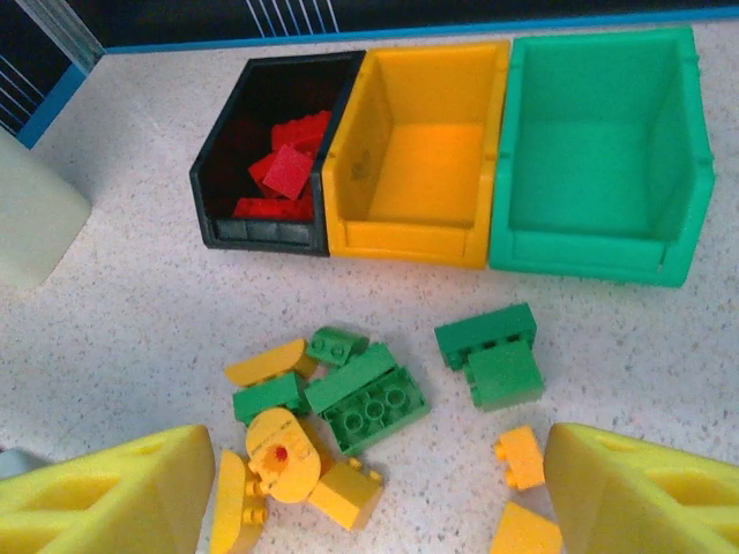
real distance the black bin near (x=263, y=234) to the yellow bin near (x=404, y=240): 12.2 cm
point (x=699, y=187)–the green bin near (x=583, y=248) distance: 7.0 cm
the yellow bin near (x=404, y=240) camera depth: 33.1 cm
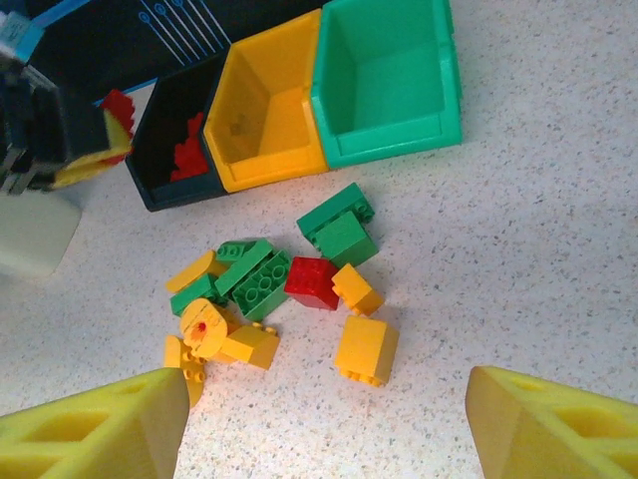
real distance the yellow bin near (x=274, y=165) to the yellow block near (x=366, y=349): 20.7 cm
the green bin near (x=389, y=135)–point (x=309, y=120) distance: 7.4 cm
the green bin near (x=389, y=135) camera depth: 33.8 cm
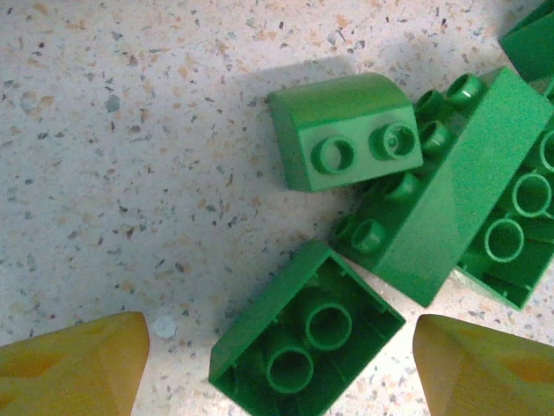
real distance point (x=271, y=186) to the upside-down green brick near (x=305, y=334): 4.6 cm
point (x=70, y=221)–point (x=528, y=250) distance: 14.1 cm
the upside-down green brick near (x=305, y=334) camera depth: 9.4 cm
